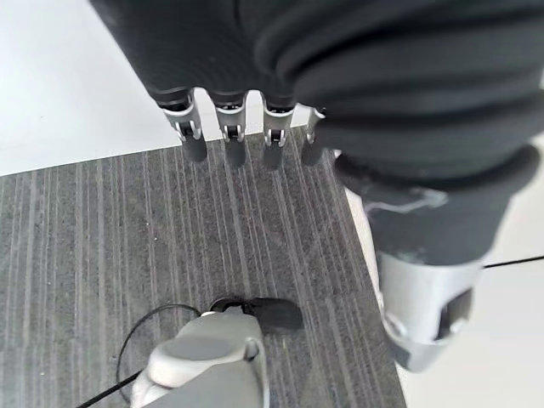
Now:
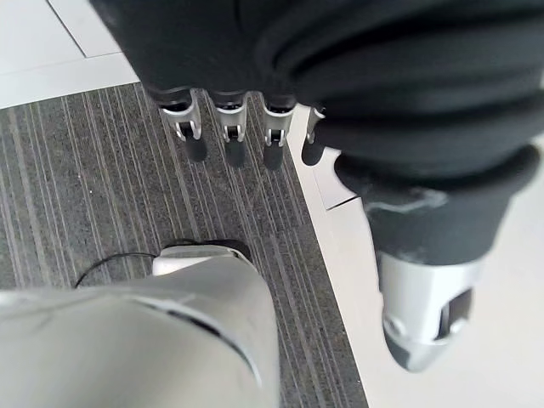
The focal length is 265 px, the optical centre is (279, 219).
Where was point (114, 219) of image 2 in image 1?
[171, 267]
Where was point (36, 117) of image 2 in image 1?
[119, 169]
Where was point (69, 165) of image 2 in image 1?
[140, 212]
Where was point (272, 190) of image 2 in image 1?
[330, 249]
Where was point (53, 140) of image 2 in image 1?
[131, 189]
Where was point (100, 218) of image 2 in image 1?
[159, 264]
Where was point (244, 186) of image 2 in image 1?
[300, 242]
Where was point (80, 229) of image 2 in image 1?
[140, 274]
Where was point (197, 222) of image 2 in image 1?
[249, 276]
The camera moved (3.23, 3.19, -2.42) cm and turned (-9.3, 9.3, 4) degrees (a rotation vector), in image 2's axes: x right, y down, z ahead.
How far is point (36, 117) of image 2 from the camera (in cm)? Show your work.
Match in image 1: (119, 169)
Lens distortion: small
With the camera's turn undone = (119, 169) rotated by (9.3, -9.3, -4) degrees = (38, 128)
Shift in y = 128 - 117 = 11 px
Pixels from centre = 128 - 219 = -91 px
Depth = (focal length · move down - pixels from centre · move ahead) / shift = (265 · 3.19 - (-91) · (-2.42)) / 11 = (845.35 - 220.22) / 11 = 625.13 / 11 = 56.8 cm
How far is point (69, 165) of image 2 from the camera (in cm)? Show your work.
Match in image 1: (140, 212)
Lens distortion: small
With the camera's turn undone = (140, 212) rotated by (9.3, -9.3, -4) degrees = (75, 178)
Shift in y = 178 - 165 = 13 px
Pixels from centre = 178 - 219 = -41 px
Depth = (focal length · move down - pixels from centre · move ahead) / shift = (265 · 3.19 - (-41) · (-2.42)) / 13 = (845.35 - 99.22) / 13 = 746.13 / 13 = 57.4 cm
